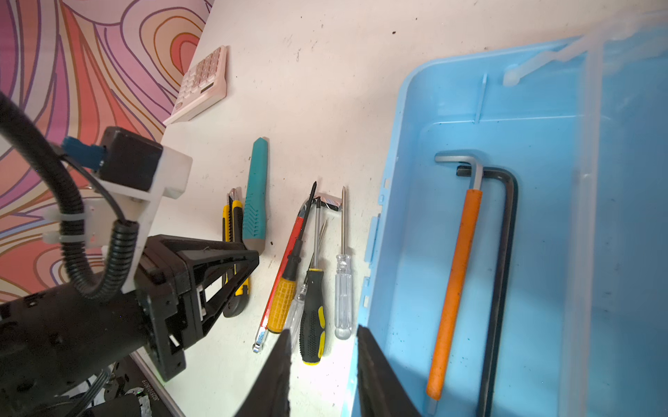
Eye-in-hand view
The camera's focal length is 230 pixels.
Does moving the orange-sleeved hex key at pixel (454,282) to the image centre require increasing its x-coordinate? No
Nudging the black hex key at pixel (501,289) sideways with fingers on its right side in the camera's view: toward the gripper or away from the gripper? Toward the gripper
